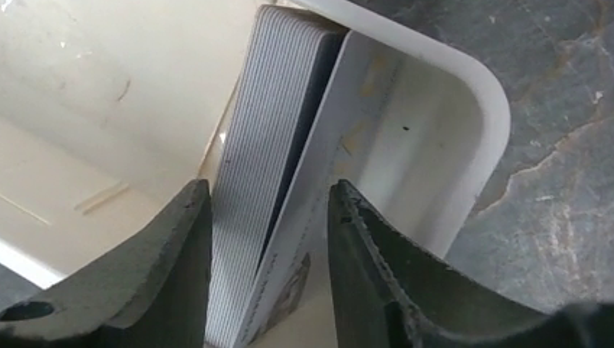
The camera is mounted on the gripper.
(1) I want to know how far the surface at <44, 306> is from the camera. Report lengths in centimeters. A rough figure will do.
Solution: 8 centimeters
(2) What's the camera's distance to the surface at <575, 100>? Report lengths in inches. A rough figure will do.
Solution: 7 inches
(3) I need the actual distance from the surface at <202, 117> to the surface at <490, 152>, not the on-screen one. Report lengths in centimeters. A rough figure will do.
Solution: 10 centimeters
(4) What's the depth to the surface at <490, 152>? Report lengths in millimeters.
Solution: 126 millimeters
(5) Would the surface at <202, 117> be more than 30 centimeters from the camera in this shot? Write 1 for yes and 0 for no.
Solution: 0
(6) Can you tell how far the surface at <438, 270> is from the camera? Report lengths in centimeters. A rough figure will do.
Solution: 9 centimeters
